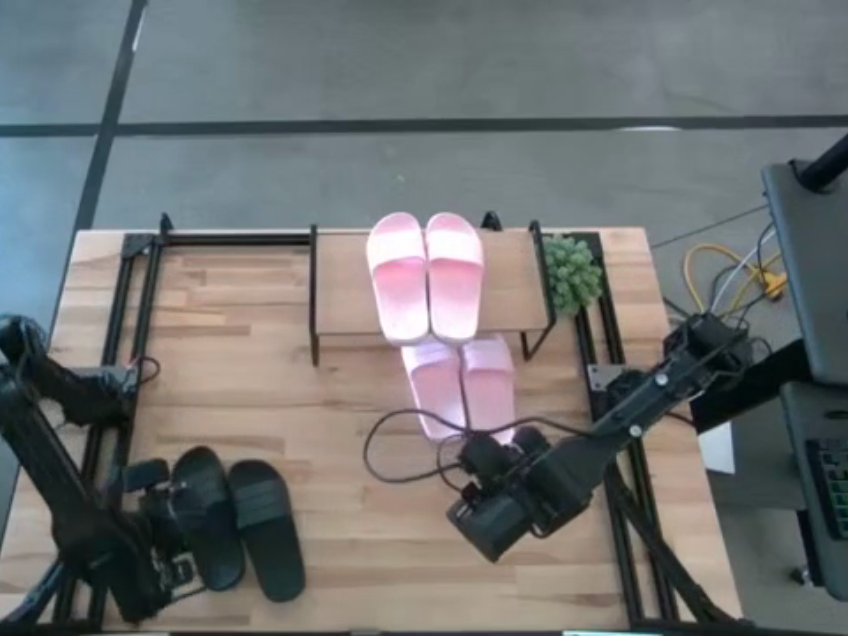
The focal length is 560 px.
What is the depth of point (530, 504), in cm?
65.1
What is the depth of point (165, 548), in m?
0.80
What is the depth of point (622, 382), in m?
0.89
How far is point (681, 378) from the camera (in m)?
0.61
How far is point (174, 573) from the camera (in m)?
0.78
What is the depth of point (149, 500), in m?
0.82
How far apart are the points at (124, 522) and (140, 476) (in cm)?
17.2
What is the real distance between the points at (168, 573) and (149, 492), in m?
0.12
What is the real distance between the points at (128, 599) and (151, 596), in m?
0.03
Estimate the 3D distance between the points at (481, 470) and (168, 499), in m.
0.43
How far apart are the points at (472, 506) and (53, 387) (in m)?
0.61
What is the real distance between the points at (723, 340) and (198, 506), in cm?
69.9
